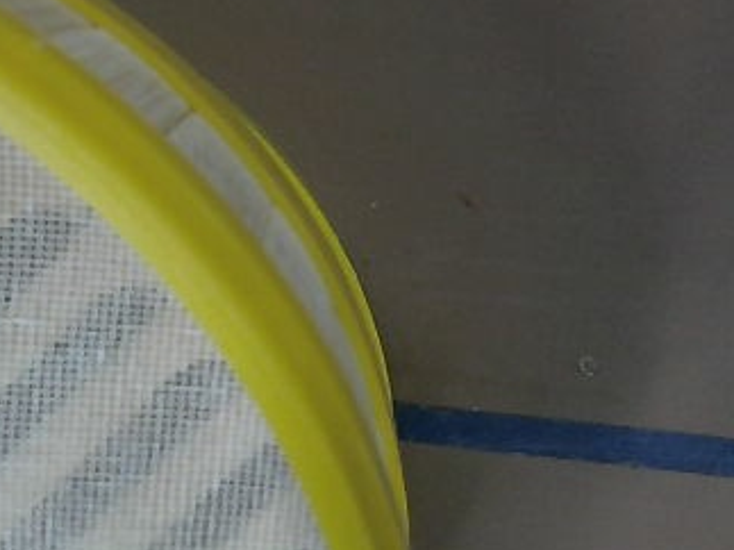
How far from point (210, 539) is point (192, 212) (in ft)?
0.21

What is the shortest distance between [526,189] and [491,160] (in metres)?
0.01

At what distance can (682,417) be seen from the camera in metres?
0.26

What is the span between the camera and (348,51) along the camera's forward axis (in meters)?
0.23

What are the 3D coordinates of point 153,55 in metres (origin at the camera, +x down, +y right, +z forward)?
(-0.031, -0.030, 0.147)

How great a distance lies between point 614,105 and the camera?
0.24 m

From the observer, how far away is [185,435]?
0.485 ft

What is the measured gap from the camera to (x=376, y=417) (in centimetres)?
14.2

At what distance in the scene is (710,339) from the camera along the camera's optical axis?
252 mm

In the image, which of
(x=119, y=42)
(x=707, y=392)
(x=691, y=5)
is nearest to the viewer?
(x=119, y=42)

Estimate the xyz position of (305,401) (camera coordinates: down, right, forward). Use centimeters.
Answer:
(1.3, -0.6, 11.1)

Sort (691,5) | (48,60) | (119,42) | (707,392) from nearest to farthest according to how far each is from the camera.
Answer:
(48,60) → (119,42) → (691,5) → (707,392)

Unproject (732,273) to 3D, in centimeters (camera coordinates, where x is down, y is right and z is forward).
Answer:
(0.0, 8.4, 24.8)

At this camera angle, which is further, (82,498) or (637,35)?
(637,35)

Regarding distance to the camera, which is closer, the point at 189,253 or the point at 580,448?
the point at 189,253

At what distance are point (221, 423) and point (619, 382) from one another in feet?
0.44

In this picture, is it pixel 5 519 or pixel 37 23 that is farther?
pixel 5 519

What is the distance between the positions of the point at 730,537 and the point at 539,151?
0.355 feet

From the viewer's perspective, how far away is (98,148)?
0.10 meters

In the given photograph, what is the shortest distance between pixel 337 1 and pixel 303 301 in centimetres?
12.7

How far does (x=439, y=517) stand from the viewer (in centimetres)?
26.1

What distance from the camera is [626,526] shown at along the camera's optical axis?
264 mm

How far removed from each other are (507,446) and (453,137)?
0.08 meters
